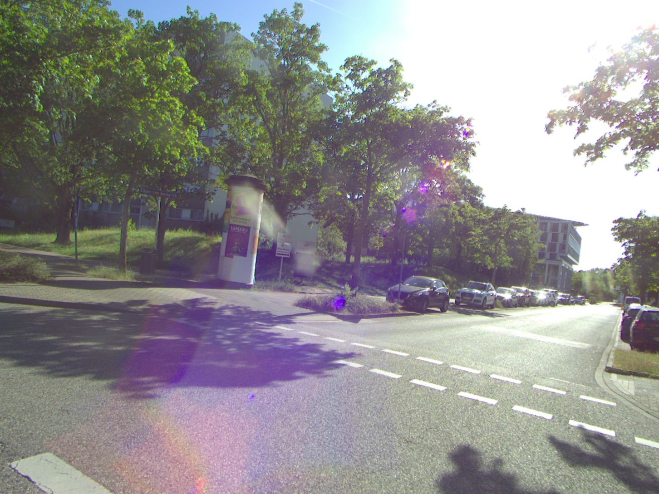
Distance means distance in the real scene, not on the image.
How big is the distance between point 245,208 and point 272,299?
3.52m

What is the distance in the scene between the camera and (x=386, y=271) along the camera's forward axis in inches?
1549

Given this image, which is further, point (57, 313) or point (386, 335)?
point (386, 335)

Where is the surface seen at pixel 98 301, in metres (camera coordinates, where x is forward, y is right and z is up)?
(10.30, -5.13, -1.19)

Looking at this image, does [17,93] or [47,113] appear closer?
[17,93]

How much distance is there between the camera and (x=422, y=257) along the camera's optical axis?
6123cm

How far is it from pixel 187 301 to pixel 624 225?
27720mm

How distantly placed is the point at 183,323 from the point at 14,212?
73.5m

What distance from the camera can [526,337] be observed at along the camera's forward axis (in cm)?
1464

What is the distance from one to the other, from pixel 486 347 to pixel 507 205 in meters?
24.3

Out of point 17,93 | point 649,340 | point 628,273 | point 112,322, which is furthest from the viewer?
point 628,273

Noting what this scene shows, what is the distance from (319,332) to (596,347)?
10.1 metres

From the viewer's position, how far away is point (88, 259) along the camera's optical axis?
22.9 meters

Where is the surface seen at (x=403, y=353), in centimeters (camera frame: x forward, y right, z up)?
(876, 148, -203)

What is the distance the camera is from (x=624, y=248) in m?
26.9

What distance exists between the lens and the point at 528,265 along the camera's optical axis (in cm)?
6985

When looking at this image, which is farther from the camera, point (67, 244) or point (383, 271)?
point (383, 271)

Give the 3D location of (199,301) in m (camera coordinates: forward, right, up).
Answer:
(12.43, -3.51, -1.44)

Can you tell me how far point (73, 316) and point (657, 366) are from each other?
40.0ft

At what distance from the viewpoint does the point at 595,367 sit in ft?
33.1

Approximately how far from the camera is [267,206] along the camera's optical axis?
2894 cm

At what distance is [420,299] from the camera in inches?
746

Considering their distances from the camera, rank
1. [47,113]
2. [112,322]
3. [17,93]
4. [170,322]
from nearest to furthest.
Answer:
[112,322] → [170,322] → [17,93] → [47,113]
